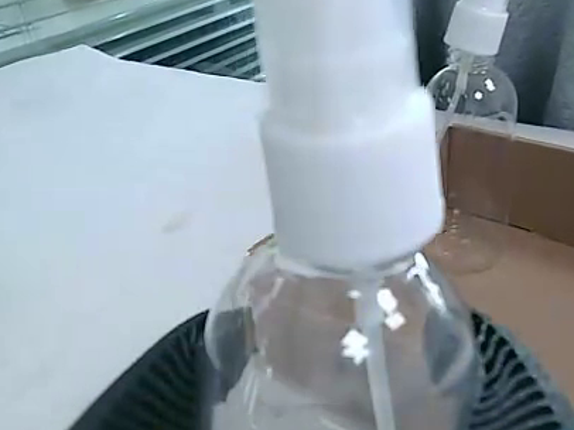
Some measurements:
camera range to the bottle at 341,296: 9.5 cm
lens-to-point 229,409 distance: 10.6 cm
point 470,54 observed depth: 27.2 cm
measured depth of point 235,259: 36.9 cm
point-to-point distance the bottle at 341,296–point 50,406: 24.0 cm
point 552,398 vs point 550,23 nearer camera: point 552,398
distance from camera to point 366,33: 7.9 cm
